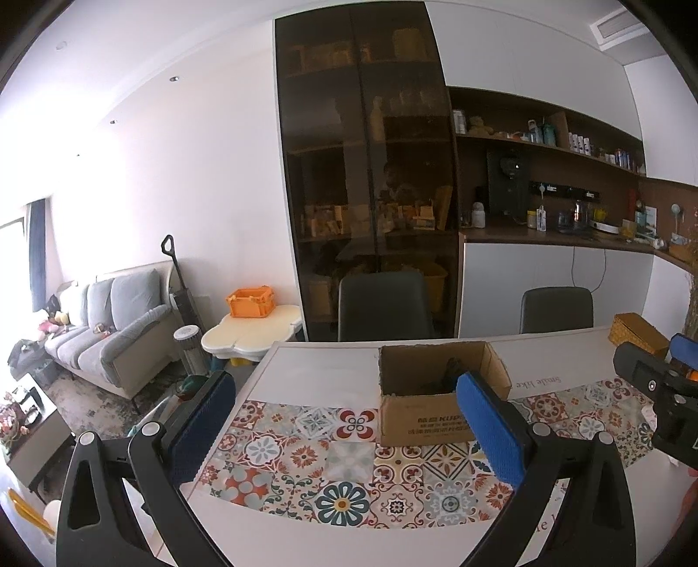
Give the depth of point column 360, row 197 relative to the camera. 1.263 m
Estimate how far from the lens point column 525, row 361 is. 0.636 m
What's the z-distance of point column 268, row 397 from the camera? 0.638 m
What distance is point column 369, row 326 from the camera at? 1.136 m
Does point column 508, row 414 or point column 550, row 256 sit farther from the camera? point column 550, row 256
